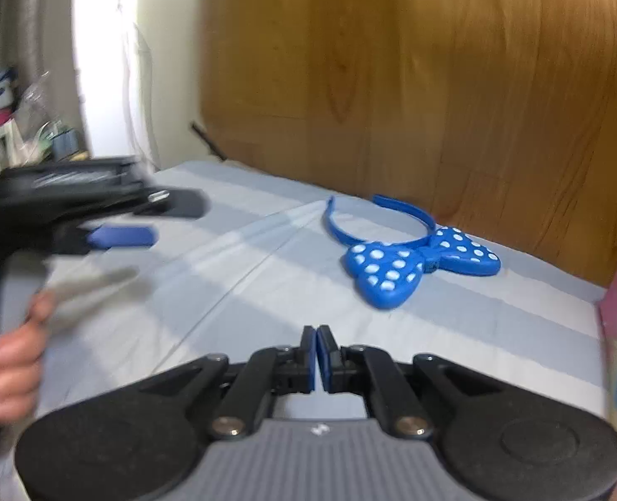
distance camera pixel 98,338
It's 18.1 cm away.
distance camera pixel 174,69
It's 47.6 cm away.
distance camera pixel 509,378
It's 15.4 cm away.
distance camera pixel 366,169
It's 38.3 cm away.
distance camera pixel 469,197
It's 32.8 cm away.
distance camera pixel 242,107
It's 43.6 cm away.
